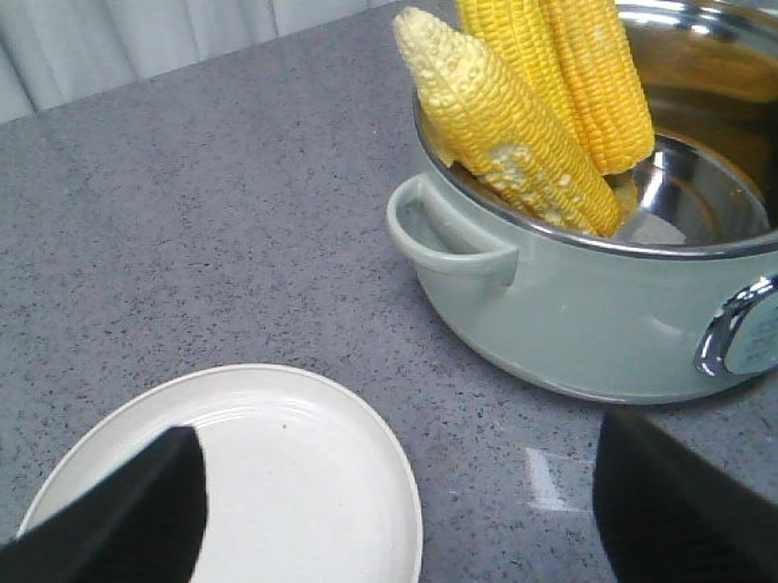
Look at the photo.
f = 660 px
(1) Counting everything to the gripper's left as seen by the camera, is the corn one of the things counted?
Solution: No
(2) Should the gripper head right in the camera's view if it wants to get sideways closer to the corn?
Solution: Yes
